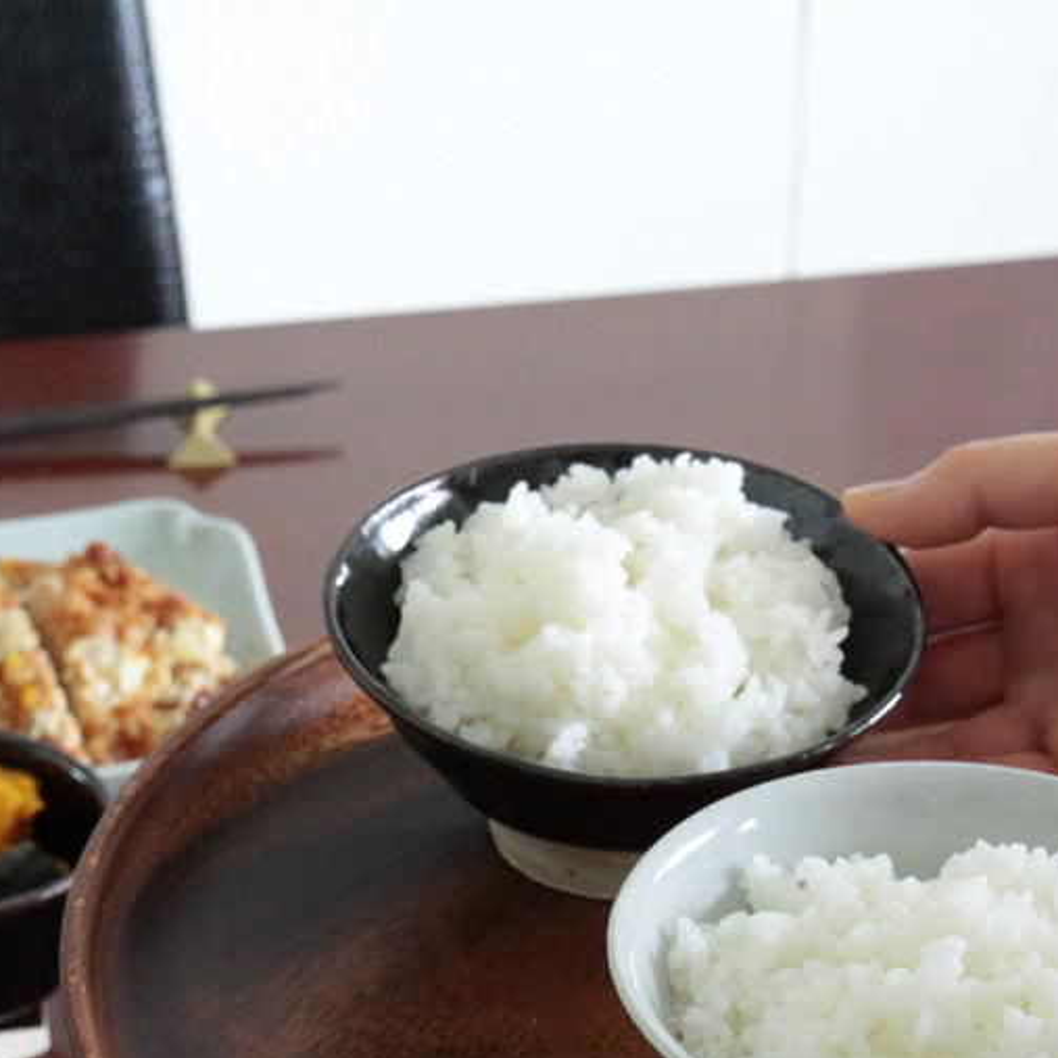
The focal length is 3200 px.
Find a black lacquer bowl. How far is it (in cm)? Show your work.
Pixel: (570, 800)
Edges: (349, 670), (921, 654)
Size in the image = √((921 − 349)² + (670 − 654)²) = 572 px
Actual size ≈ 11.7 cm
Distance from the camera = focal length × actual size ÷ size in the image = 3200 × 11.7 ÷ 572 = 65.5 cm
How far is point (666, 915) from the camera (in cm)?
57.1
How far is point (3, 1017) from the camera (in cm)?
74.1
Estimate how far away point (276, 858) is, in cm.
66.9
